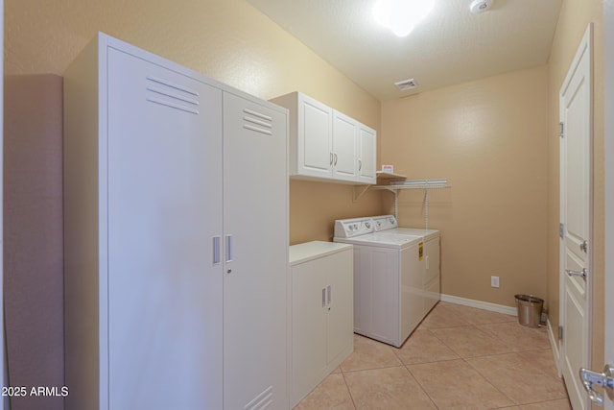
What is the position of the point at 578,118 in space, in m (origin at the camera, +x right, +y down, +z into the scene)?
(1.48, -0.47, 1.58)

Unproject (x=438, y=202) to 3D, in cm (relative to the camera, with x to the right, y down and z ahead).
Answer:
(161, -4, 355)

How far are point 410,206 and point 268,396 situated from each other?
9.29ft

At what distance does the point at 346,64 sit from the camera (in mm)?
2973

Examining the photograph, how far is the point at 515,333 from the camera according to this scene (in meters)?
2.71

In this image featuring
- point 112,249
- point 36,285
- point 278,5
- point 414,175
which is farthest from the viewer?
point 414,175

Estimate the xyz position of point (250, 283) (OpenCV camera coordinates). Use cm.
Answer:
(-29, 41, 150)

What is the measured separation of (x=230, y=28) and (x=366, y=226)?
2.17 m

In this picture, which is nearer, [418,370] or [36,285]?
[36,285]

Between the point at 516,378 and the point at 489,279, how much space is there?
141 cm

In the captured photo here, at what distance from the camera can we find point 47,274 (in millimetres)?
1252

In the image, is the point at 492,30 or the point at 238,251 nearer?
the point at 238,251

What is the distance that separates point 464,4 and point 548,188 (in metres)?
1.98

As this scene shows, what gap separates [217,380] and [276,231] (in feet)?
2.53

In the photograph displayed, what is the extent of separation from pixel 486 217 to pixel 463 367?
1739 millimetres

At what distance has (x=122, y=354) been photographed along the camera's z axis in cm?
105

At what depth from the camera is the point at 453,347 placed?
8.11ft

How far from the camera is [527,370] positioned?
2.14 metres

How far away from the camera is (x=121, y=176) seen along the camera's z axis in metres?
1.04

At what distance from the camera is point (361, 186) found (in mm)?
3379

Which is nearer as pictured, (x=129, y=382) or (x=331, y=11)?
(x=129, y=382)

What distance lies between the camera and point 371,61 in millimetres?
2895

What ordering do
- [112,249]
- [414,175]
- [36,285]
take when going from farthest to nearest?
[414,175] > [36,285] > [112,249]
